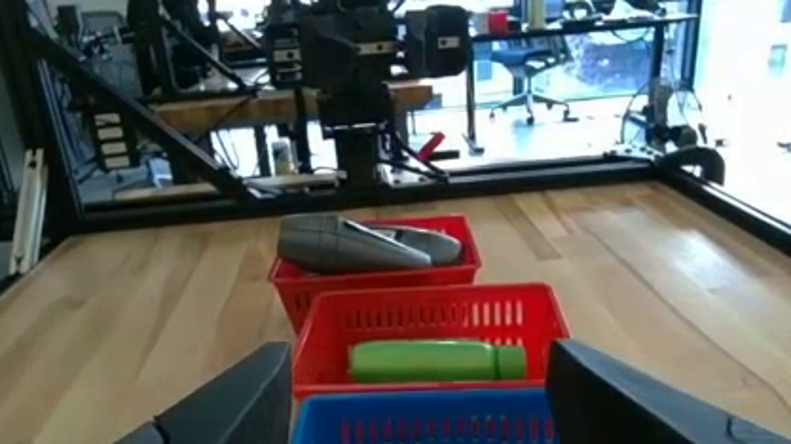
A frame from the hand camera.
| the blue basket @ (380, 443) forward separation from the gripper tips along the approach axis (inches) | 6.3 |
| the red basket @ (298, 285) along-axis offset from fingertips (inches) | 11.9 |
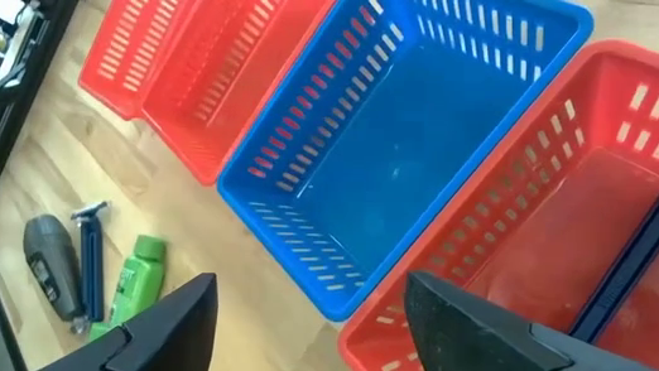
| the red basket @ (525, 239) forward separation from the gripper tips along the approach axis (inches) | 3.2 |
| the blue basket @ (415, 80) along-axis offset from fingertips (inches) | 6.2 |
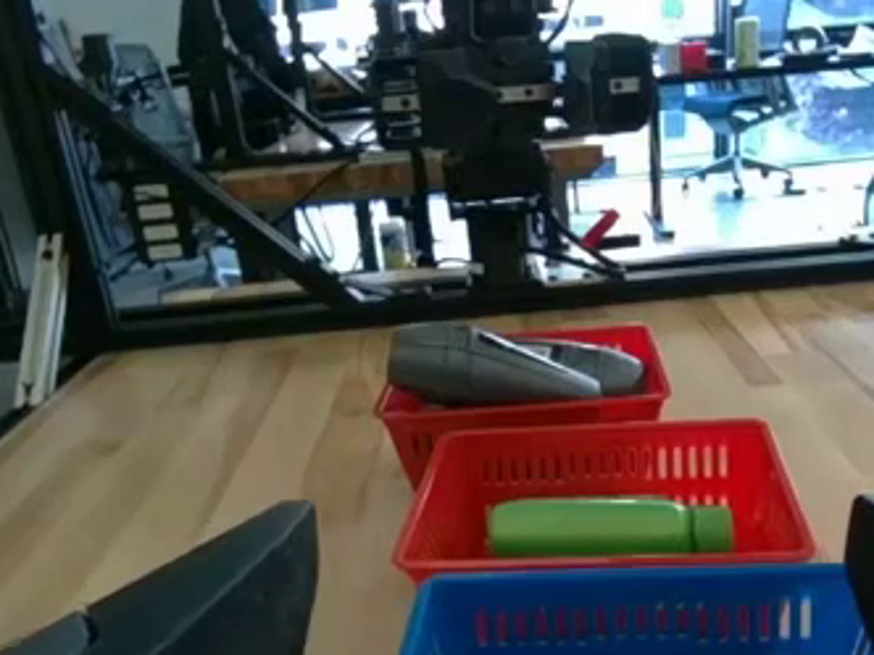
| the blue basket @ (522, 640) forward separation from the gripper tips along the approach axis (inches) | 6.3 |
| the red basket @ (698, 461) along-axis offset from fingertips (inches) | 10.7 |
